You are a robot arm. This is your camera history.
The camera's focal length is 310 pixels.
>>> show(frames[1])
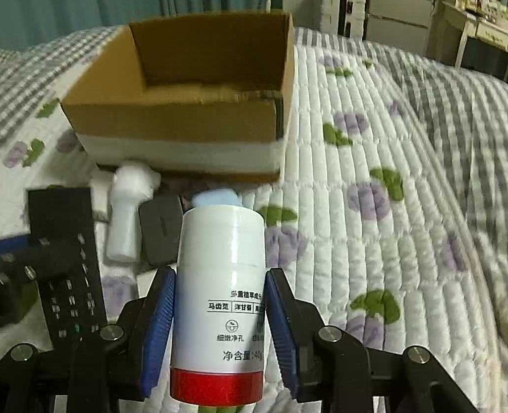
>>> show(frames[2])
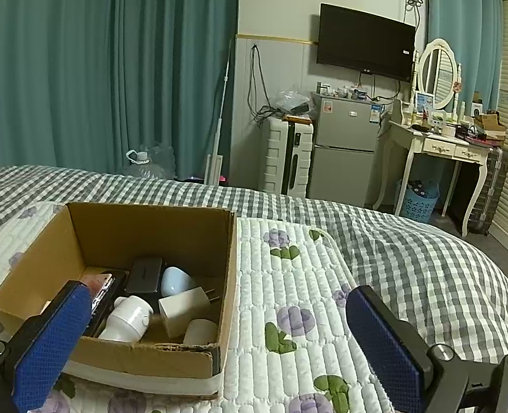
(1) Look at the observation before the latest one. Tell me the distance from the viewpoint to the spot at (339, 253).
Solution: 250 millimeters.
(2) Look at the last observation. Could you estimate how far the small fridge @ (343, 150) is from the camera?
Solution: 1786 millimeters.
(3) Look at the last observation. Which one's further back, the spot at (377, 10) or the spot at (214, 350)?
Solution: The spot at (377, 10).
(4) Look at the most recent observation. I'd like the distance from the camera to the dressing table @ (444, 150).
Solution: 1672 millimeters.
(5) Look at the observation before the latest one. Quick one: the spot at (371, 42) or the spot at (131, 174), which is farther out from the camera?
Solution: The spot at (371, 42).
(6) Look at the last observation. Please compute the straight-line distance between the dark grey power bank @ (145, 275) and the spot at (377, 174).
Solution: 2050 millimeters.
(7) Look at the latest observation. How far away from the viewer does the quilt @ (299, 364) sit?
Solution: 287 millimeters.
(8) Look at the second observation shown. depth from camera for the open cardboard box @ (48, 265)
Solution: 293 millimeters.
